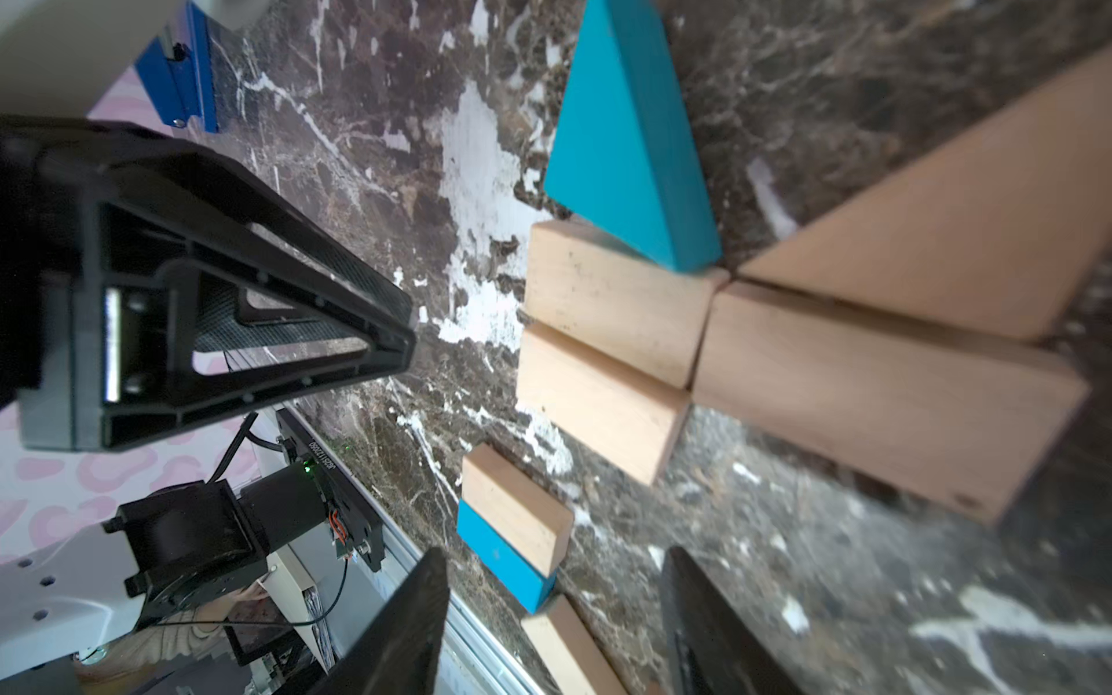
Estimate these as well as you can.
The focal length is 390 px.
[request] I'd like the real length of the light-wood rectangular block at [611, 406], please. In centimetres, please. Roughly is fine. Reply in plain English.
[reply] The physical length of the light-wood rectangular block at [611, 406] comes to roughly 6 cm.
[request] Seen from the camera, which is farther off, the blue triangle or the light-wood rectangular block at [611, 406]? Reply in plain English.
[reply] For the blue triangle versus the light-wood rectangular block at [611, 406], the deeper object is the light-wood rectangular block.
